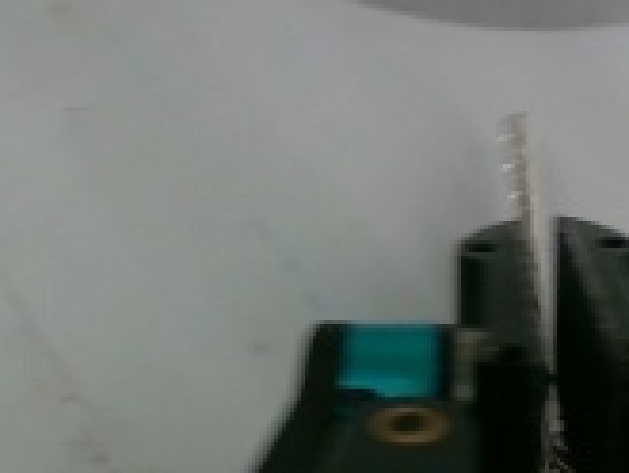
In camera coordinates, the surface at (40, 36) has a depth of 153 mm.
The distance between the lens and the surface at (463, 413) is 68 mm.
In the real scene, the surface at (402, 226) and the surface at (463, 413) are separated by 63 mm, point to point.
The camera is separated from the surface at (127, 410) by 128 mm.
The distance from the surface at (348, 28) to the surface at (375, 97) is 14 mm.
